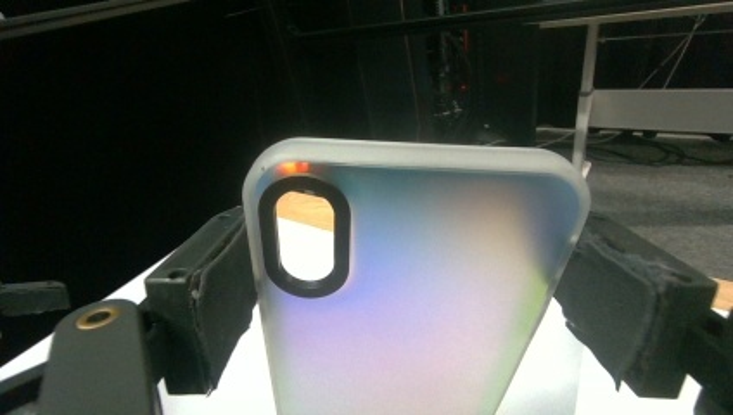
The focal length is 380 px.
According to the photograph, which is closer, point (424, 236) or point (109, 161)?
point (424, 236)

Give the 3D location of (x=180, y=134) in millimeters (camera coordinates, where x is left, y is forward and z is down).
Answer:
(602, 1217, -235)

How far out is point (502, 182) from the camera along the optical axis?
0.069 m

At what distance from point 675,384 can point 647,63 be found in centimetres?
180.1

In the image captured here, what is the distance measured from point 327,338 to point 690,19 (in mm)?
1785

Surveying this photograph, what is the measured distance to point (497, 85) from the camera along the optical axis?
1.827 metres

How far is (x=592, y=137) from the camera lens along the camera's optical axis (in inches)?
74.73

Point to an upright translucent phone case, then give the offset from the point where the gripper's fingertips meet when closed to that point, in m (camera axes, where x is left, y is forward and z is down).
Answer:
(415, 286), offset (-0.002, -0.031, 0.011)

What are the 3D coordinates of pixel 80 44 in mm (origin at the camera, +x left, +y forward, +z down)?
(717, 937, -408)

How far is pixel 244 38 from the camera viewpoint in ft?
4.470

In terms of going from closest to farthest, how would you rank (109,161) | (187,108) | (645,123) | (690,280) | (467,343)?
(690,280) < (467,343) < (109,161) < (187,108) < (645,123)

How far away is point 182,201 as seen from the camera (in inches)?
49.86

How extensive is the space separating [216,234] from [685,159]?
2.080 m

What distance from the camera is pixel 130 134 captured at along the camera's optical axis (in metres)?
1.080

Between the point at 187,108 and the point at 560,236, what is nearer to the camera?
the point at 560,236

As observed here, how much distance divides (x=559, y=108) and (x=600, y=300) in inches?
80.83

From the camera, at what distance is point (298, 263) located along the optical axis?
1.655 feet

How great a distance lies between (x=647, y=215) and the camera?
4.540 feet
